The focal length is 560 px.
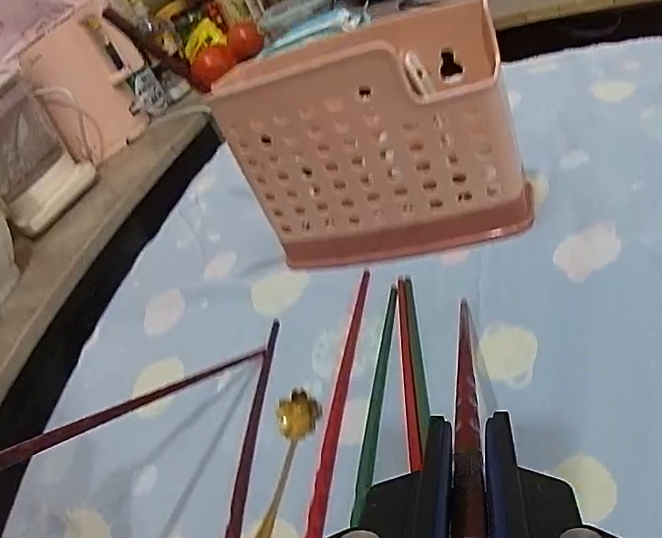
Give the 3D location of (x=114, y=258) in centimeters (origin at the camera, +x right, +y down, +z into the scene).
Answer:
(-25.3, -1.4, 62.3)

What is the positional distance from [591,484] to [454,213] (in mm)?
199

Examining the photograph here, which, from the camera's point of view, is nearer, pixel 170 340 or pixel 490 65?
pixel 490 65

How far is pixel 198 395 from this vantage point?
0.374 meters

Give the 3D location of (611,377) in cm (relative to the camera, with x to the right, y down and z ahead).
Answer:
(13.1, 5.1, 24.0)

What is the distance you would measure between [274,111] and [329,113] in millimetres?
37

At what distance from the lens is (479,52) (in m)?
0.337

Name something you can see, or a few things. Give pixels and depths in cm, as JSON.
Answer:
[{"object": "spoon", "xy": [296, 417], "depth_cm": 30.8}]

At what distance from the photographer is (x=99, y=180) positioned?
783mm

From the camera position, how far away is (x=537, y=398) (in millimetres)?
252

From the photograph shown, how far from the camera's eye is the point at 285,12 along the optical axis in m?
0.952

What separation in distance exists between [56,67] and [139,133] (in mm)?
187

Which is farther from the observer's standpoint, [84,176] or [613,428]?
[84,176]

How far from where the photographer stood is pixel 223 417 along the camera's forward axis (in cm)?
34.6

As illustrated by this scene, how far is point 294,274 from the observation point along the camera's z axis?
42.1cm

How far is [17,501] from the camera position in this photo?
0.388m

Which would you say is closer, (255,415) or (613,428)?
(613,428)

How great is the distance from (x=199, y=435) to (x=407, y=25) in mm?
291
